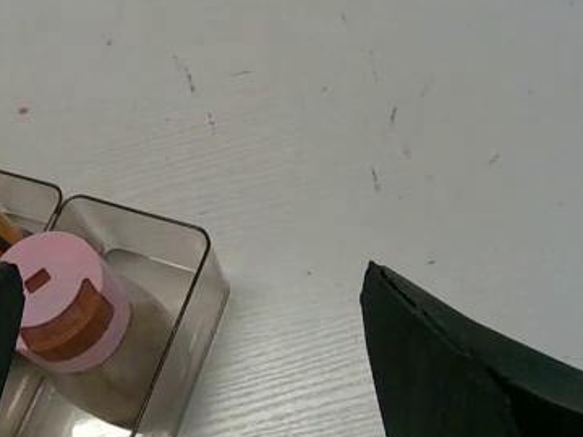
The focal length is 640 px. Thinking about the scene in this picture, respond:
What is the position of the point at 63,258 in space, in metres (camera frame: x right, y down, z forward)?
(-0.084, 0.015, 0.226)

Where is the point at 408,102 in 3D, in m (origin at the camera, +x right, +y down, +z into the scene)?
(0.066, -0.067, 0.374)

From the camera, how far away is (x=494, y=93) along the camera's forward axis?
37.3 cm

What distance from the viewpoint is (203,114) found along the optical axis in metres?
0.382

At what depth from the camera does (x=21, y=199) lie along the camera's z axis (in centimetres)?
32.9

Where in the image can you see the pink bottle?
(67,298)

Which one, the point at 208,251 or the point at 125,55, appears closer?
the point at 208,251

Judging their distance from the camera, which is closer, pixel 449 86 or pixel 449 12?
pixel 449 86

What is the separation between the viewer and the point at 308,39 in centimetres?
40.1

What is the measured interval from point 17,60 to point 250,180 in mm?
194

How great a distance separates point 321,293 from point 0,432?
6.95 inches

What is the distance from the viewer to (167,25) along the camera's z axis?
0.417 metres

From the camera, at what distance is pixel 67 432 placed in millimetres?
303

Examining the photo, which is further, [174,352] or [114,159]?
[114,159]

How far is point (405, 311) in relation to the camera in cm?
12.3

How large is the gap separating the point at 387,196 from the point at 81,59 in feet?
0.728

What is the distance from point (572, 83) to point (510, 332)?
15.2 cm

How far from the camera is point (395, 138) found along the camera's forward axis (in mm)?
364
